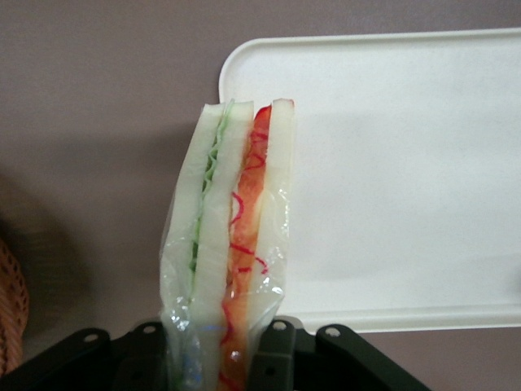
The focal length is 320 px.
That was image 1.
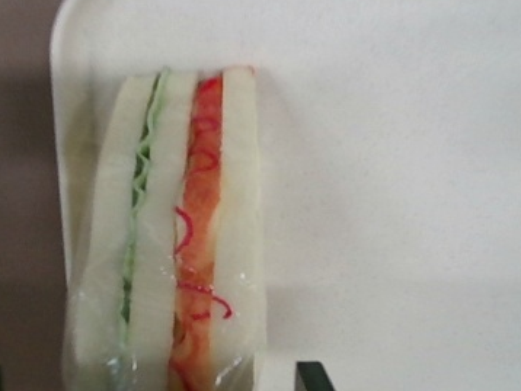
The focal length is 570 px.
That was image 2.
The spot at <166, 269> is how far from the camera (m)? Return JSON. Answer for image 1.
{"answer_m": 0.126}
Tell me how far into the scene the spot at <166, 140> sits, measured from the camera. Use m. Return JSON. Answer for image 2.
{"answer_m": 0.178}
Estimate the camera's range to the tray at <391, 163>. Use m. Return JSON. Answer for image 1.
{"answer_m": 0.273}
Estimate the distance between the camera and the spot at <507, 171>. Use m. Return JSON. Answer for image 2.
{"answer_m": 0.218}
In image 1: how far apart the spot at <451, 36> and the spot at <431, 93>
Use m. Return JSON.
{"answer_m": 0.043}
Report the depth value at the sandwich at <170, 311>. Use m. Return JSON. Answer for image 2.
{"answer_m": 0.140}
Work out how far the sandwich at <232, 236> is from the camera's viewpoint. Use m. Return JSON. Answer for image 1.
{"answer_m": 0.129}
